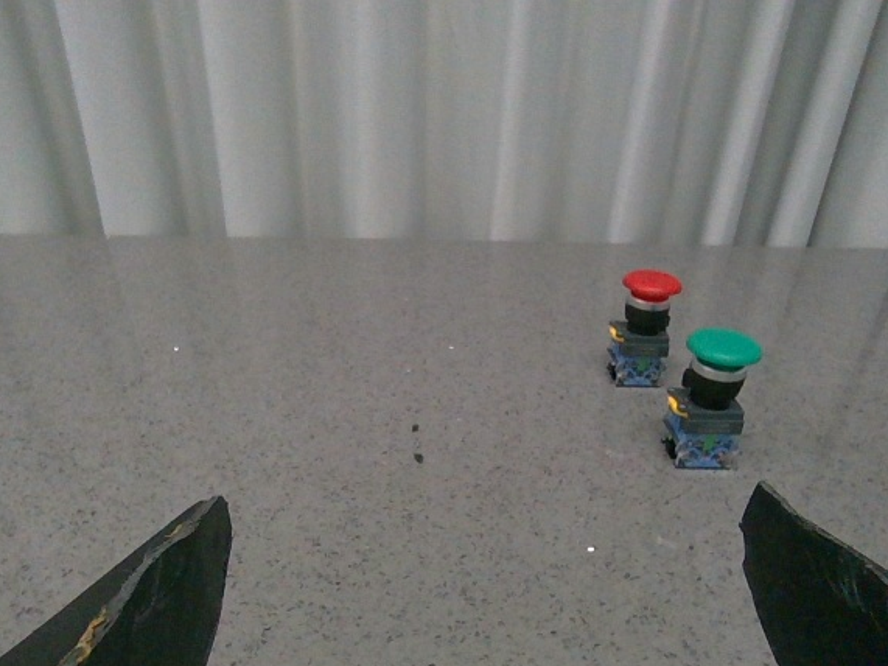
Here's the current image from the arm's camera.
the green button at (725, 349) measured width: 0.035m
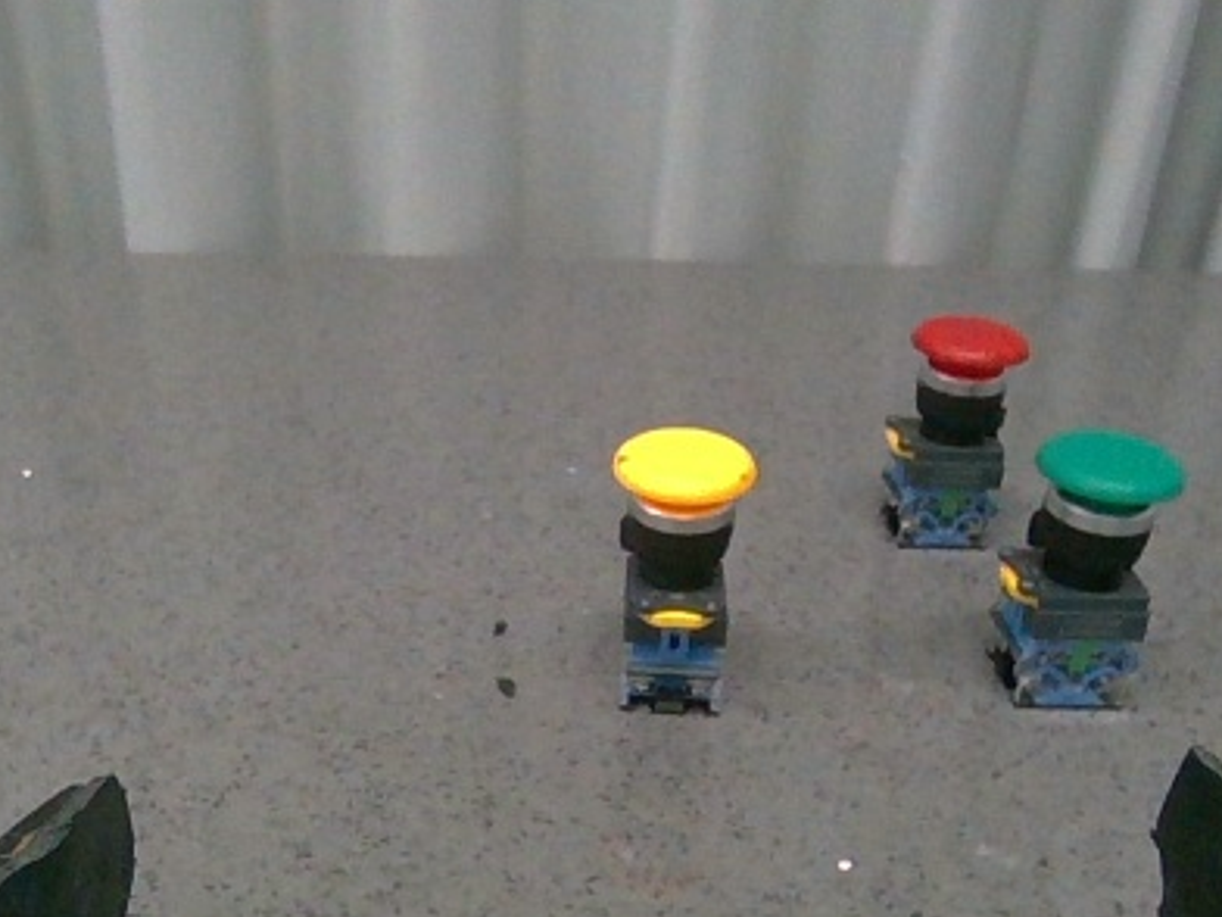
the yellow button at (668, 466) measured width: 0.037m
